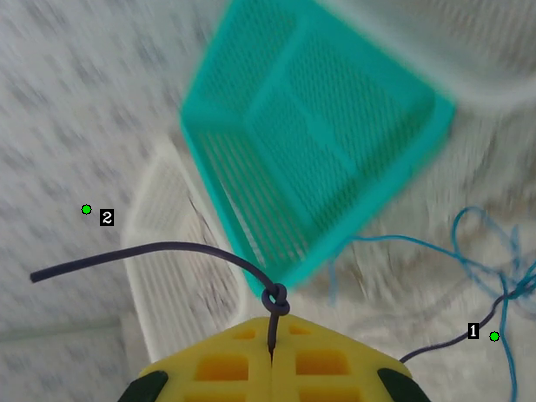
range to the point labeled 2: 64.7 centimeters.
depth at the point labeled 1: 27.9 centimeters.
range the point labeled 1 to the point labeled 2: 66.0 centimeters.
